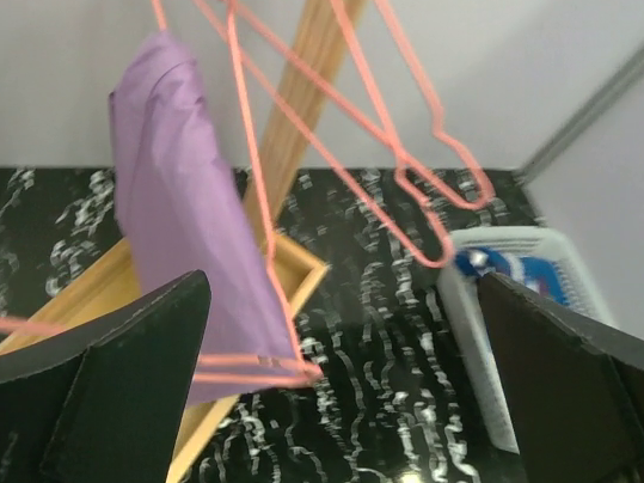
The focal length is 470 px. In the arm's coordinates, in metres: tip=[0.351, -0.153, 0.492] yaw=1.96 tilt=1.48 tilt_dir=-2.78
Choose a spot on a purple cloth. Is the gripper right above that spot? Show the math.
Purple cloth: at (181, 218)
Where the gripper would land: (208, 474)
Gap right in the image ≈ -0.071 m
Gap up in the image ≈ 0.123 m
Image right, in the arm's axes = (cos(yaw), sin(yaw)) = (cos(1.96), sin(1.96)) = (-0.379, 0.925)
Image up, in the arm's axes = (-sin(yaw), cos(yaw)) = (-0.925, -0.379)
Move = gap right * image right + gap up * image up = -0.071 * (-0.379, 0.925) + 0.123 * (-0.925, -0.379) = (-0.087, -0.112) m
Target = tip + move = (0.351, -0.153) + (-0.087, -0.112) = (0.264, -0.265) m
Length of the move = sqrt((-0.087)^2 + (-0.112)^2) = 0.142 m
Lined up (within 0.02 m)? 0.142 >= 0.02, so no
